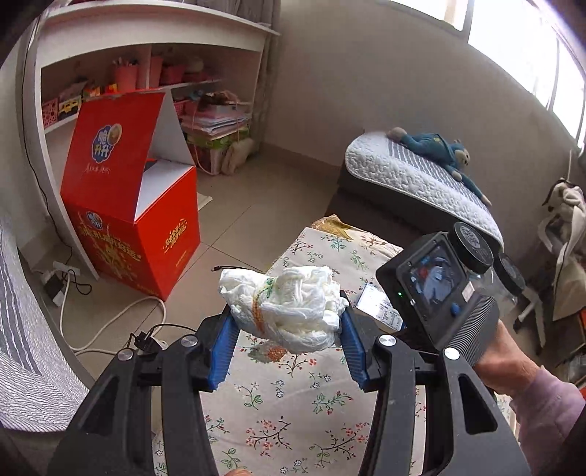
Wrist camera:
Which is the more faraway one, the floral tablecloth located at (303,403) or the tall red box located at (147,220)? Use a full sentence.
From the camera's viewpoint, the farther of the floral tablecloth located at (303,403) and the tall red box located at (147,220) is the tall red box.
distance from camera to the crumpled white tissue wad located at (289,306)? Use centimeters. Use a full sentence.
The crumpled white tissue wad located at (289,306) appears at a camera distance of 9.7 cm.
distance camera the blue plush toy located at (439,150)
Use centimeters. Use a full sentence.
Relative to the camera, the blue plush toy located at (439,150) sits at a depth of 66.5 cm.
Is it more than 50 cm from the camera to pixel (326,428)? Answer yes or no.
No.
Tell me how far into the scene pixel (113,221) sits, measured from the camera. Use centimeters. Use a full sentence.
Pixel (113,221) has a depth from the camera of 34.7 cm.
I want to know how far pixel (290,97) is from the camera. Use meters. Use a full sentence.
Pixel (290,97) appears at a camera distance of 0.999 m.
